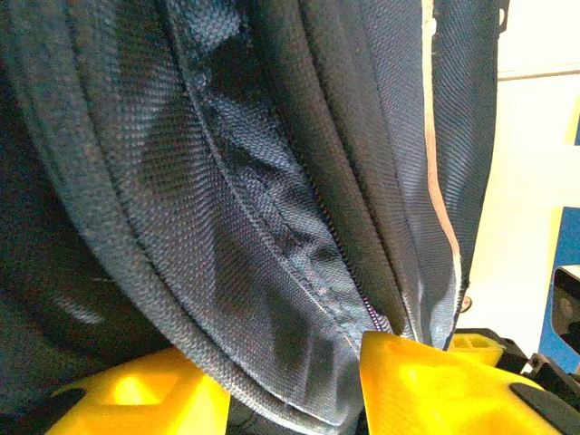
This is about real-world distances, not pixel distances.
Q1. How far apart, point to point, are point (465, 317) and point (508, 135)?
A1. About 360 mm apart.

Q2. Please report the distance between the lens and point (463, 391).
A2. Close to 68 mm.

Q3. I'd like the distance from the camera to point (542, 35).
A3. It's about 563 mm away.

Q4. Is point (517, 306) out past 1500 mm from the camera?
A4. No.

Q5. How far is point (465, 317) from where the picture was taken?
A5. Approximately 674 mm.

